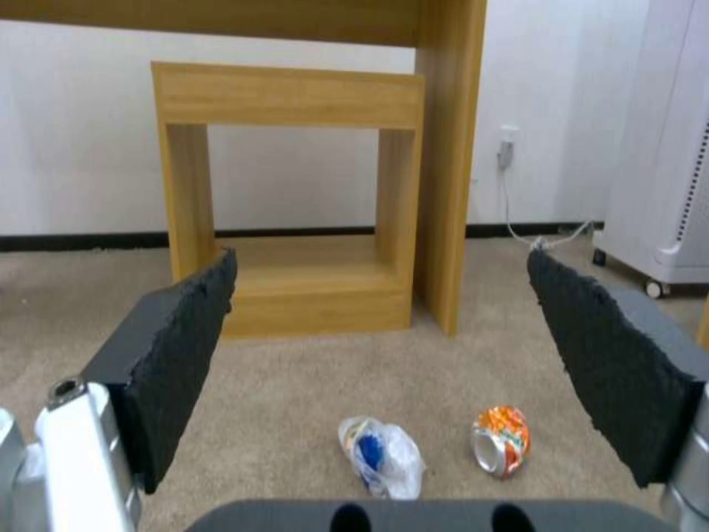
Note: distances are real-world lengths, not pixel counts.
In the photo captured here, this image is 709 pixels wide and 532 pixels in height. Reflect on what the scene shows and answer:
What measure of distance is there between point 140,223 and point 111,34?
48.4 cm

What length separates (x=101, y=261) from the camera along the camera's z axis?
49.06 inches

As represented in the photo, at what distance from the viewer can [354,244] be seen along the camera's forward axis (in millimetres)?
1154

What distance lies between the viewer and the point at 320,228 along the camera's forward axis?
1.443 m

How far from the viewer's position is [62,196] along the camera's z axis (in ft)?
4.166

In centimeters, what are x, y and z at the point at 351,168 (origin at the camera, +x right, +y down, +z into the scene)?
(-1.3, -28.6, 140.7)

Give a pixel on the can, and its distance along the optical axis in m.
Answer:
(500, 438), 0.561 m

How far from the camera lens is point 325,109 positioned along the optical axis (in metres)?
0.780

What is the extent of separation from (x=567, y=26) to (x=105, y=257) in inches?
72.19

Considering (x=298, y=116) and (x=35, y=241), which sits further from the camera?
(x=35, y=241)

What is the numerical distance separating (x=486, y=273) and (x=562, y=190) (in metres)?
0.626

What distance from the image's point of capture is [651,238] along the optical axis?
43.44 inches

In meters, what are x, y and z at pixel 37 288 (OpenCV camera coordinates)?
(-0.951, 0.051, 1.067)

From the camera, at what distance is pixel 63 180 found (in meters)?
1.259

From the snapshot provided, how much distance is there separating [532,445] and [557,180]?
47.45 inches

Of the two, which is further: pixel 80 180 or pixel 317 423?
pixel 80 180

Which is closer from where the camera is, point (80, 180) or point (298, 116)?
point (298, 116)

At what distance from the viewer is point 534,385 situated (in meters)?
0.747
